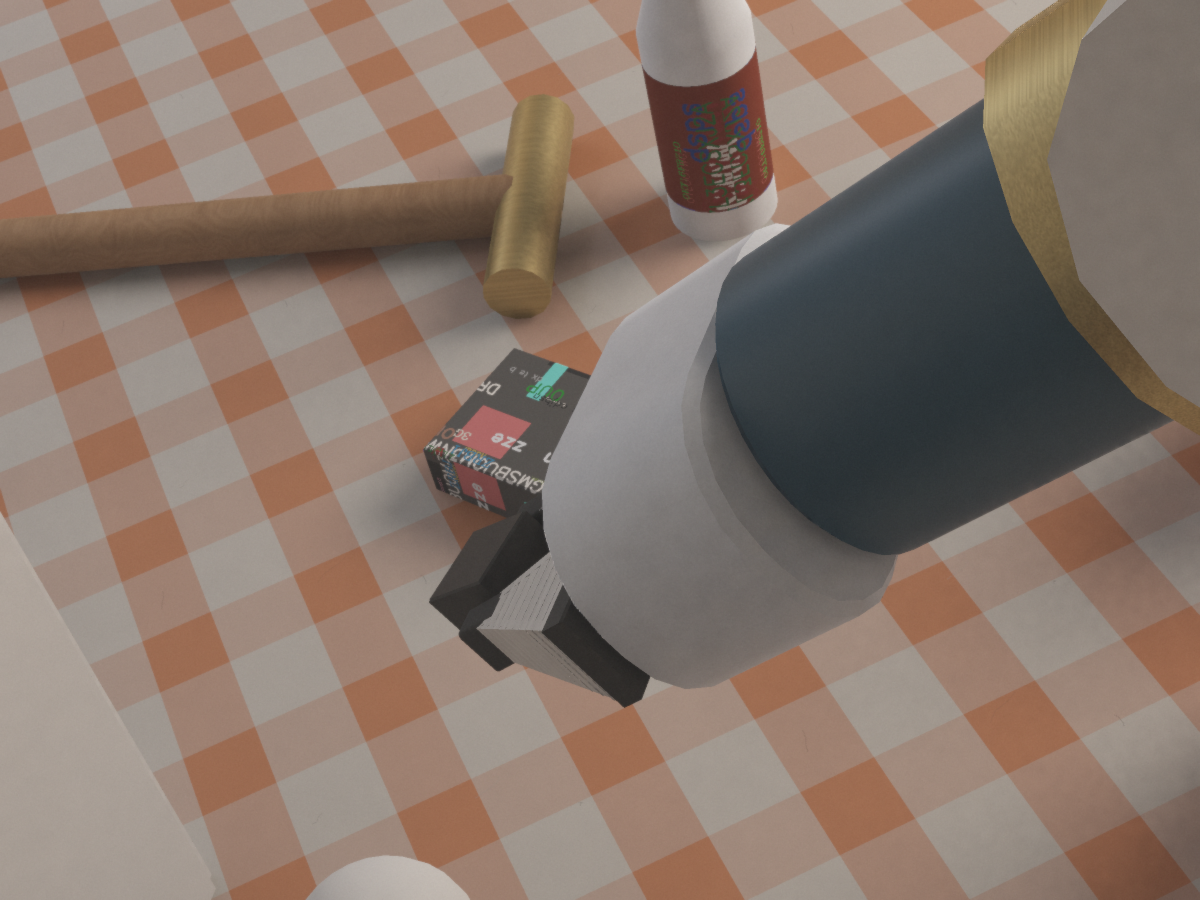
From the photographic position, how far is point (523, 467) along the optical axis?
2.321 ft

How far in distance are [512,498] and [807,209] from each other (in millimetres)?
191

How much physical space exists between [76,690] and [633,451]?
24.2cm

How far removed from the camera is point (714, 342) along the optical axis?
1.235 feet

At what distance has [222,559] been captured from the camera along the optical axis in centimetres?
73.4

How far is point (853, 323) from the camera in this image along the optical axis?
0.347 metres

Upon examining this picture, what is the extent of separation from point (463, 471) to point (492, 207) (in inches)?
5.65

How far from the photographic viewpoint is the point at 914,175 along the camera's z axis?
34.6 centimetres

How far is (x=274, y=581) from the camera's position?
0.722m

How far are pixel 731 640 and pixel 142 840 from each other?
27.9 centimetres

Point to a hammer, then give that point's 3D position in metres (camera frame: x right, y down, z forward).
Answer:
[340, 221], at (-0.106, -0.094, 0.826)

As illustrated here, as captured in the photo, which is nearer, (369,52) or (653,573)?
(653,573)

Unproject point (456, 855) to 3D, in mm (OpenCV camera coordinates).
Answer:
(-45, 127, 629)

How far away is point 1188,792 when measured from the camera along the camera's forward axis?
60.0 cm

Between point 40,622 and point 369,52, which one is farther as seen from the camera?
point 369,52

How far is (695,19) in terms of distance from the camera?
0.737 meters

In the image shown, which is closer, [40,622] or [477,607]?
[477,607]

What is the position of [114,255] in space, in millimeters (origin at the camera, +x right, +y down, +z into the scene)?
(-204, -82, 846)
